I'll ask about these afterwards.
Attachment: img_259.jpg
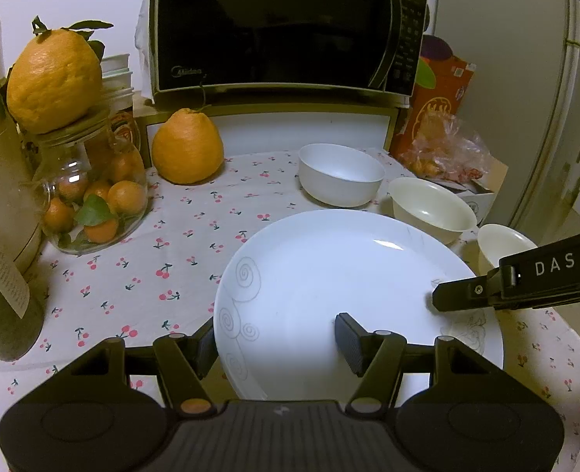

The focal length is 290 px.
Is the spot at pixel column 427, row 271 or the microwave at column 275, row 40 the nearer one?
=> the spot at pixel column 427, row 271
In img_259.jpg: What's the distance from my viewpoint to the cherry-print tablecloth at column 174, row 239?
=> about 26.5 centimetres
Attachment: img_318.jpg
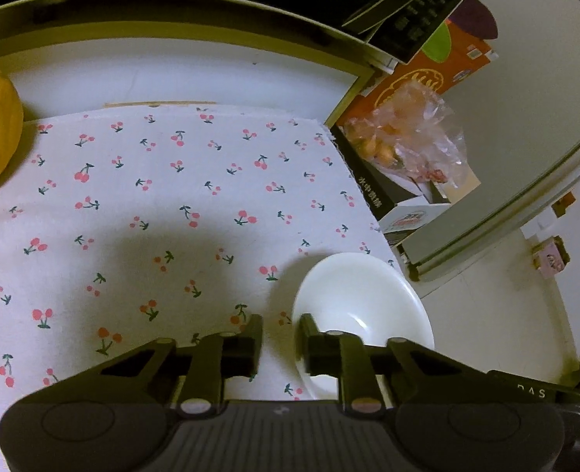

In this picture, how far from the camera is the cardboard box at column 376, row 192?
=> about 49.1 centimetres
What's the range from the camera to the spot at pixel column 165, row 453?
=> about 3.9 centimetres
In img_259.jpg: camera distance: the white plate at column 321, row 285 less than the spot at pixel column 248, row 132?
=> yes
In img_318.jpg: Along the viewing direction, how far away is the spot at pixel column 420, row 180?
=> about 55.7 centimetres
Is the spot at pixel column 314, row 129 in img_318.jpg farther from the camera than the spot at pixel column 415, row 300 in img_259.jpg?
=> yes
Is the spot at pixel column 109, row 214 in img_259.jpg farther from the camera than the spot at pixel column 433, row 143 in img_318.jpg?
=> no
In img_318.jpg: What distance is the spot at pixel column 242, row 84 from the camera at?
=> about 27.2 centimetres
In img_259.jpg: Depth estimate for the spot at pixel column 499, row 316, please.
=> about 22.7 centimetres
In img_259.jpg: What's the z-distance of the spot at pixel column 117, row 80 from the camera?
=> about 26.6 centimetres
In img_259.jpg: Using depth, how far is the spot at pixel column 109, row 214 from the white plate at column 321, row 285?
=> about 20.7 centimetres
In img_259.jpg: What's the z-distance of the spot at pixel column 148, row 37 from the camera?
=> about 26.8 centimetres
